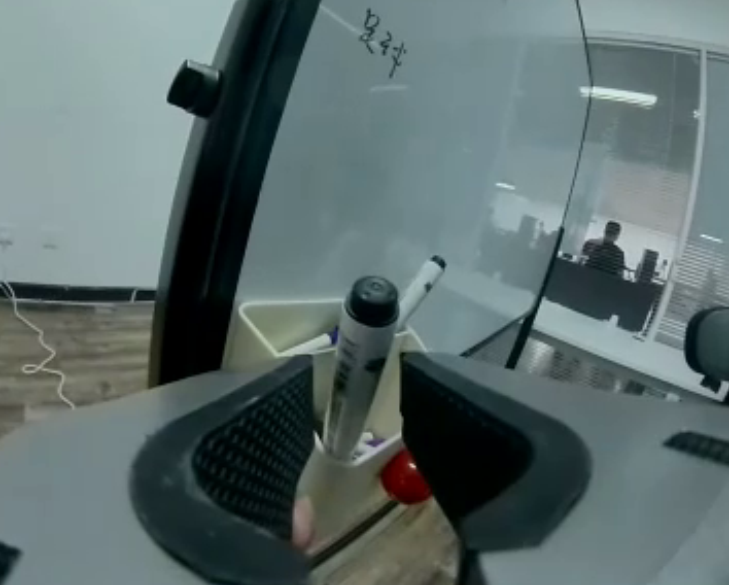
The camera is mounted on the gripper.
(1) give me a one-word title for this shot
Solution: Grasping
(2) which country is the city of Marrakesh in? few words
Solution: Morocco
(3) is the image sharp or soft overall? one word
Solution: Soft
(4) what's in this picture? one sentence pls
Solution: A gripper's two dark jaws are on either side of a black-capped marker standing in a cream holder by a whiteboard, with an office behind glass in the background.
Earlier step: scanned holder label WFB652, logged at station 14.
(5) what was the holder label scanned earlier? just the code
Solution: WFB652
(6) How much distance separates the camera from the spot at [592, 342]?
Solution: about 51.2 in
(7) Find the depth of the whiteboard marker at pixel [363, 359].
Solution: about 4.2 in
